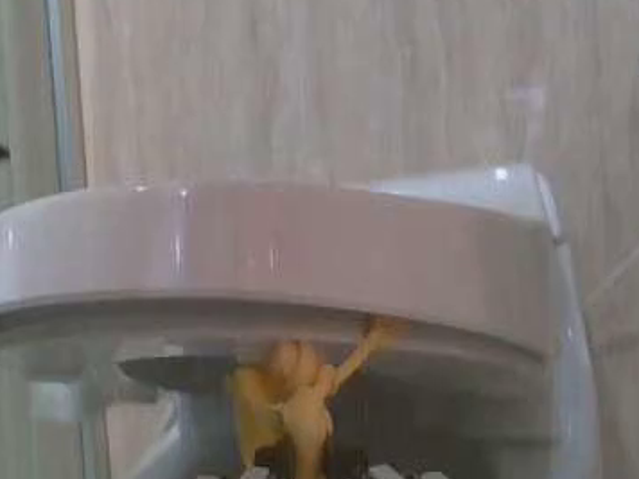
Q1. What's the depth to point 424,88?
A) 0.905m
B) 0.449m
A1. A) 0.905m

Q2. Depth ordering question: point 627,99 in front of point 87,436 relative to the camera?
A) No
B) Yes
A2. B) Yes

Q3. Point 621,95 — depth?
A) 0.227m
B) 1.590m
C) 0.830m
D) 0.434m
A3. C) 0.830m

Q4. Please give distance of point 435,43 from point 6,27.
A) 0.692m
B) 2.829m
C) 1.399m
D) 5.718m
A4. A) 0.692m

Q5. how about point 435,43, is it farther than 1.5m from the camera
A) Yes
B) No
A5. B) No

